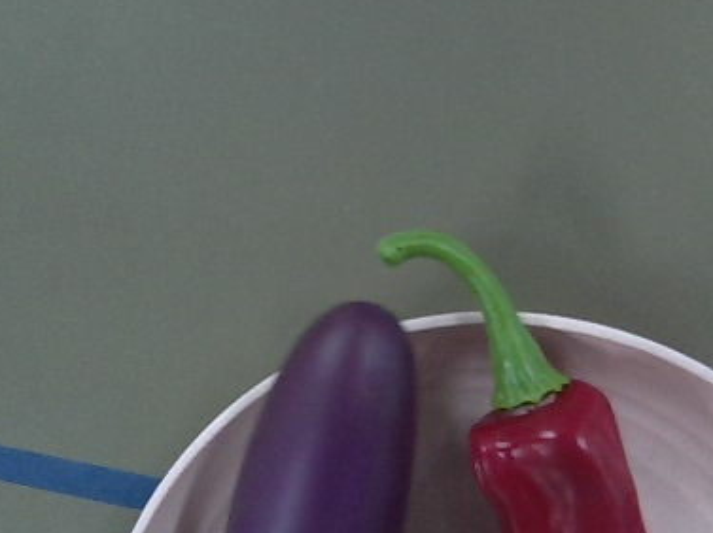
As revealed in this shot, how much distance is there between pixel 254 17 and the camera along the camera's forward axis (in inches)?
10.22

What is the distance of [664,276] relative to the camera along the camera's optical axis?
0.239 metres

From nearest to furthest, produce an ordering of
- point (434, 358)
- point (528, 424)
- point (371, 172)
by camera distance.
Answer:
point (528, 424), point (434, 358), point (371, 172)

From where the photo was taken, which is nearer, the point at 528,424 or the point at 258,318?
the point at 528,424

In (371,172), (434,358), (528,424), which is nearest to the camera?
(528,424)

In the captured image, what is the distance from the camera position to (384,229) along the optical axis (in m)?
0.250

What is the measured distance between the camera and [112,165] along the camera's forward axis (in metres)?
0.262

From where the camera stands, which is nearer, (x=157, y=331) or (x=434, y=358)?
(x=434, y=358)

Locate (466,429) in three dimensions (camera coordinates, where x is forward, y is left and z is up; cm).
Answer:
(23.8, -3.0, -4.5)

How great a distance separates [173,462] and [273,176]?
0.290 feet

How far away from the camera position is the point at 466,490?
0.779 feet

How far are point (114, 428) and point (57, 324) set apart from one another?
36mm

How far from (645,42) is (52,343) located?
0.190m

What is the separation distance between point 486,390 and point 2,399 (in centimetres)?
14.4

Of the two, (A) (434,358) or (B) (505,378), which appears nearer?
(B) (505,378)

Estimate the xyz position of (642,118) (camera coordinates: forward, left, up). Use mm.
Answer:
(243, -78, 40)

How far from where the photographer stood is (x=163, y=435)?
254 mm

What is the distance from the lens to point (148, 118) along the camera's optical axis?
262mm

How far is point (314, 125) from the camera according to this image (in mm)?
255

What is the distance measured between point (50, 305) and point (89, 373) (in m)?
0.024

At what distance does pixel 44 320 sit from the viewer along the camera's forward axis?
0.858 feet

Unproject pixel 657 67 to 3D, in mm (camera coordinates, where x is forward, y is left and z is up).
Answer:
(244, -82, 54)

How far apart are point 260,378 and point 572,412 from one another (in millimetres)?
93
